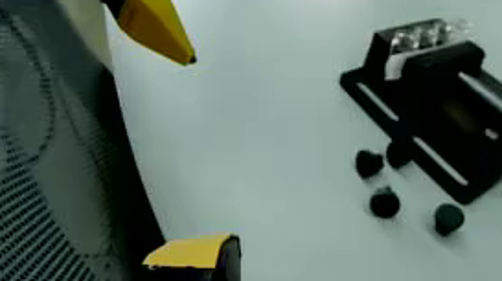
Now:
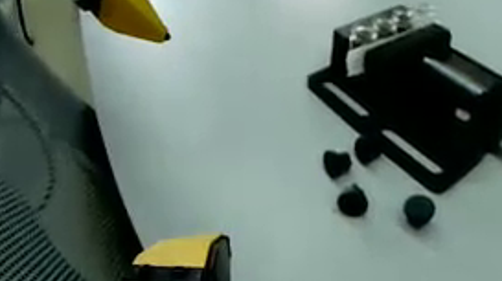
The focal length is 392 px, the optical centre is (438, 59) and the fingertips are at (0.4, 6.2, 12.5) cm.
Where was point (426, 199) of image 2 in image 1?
[456, 209]
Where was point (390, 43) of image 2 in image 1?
[429, 53]
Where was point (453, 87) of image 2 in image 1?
[485, 105]
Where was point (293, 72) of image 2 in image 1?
[326, 68]
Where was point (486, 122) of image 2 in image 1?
out of view
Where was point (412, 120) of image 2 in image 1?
[440, 130]
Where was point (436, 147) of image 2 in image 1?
[461, 160]
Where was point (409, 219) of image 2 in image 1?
[437, 226]
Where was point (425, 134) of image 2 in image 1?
[451, 146]
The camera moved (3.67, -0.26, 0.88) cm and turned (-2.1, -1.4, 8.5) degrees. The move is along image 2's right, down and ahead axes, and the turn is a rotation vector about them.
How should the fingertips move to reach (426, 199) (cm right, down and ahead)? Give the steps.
In image 1: (456, 209)
Lens distortion: small
Corrected for the turn = (456, 209) rotated by (2.1, 1.4, -8.5) degrees = (486, 188)
Disparity in x = 486 − 426 = 60 px
Pixels from centre = 486 − 438 = 48 px
Depth = (focal length × move right − pixels from centre × move ahead) ÷ disparity = (392 × 3.67 − 48 × 0.88) ÷ 60 = (1438.64 − 42.24) ÷ 60 = 1396.4 ÷ 60 = 23.3 cm
Right of the camera ≈ -0.7 cm
Down from the camera ≈ 8.7 cm
From the fingertips = (right, down, depth) − fingertips = (-0.7, 8.7, 23.3) − (0.4, 6.2, 12.5) = (-1.1, 2.5, 10.8) cm
Is that point where the fingertips would close? no
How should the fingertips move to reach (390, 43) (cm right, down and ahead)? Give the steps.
In image 1: (429, 53)
Lens distortion: small
Corrected for the turn = (429, 53) rotated by (2.1, 1.4, -8.5) degrees = (437, 39)
Disparity in x = 437 − 390 = 47 px
Pixels from centre = 437 − 438 = -1 px
Depth = (focal length × move right − pixels from centre × move ahead) ÷ disparity = (392 × 3.67 − (-1) × 0.88) ÷ 47 = (1438.64 − (-0.88)) ÷ 47 = 1439.52 ÷ 47 = 30.6 cm
Right of the camera = (x − centre x) × depth ÷ focal length = (390 − 438) × 30.6 ÷ 392 = -3.7 cm
Down from the camera = (y − centre y) × depth ÷ focal length = (43 − 59) × 30.6 ÷ 392 = -1.2 cm
From the fingertips = (right, down, depth) − fingertips = (-3.7, -1.2, 30.6) − (0.4, 6.2, 12.5) = (-4.1, -7.4, 18.1) cm
Is that point where the fingertips would close? no
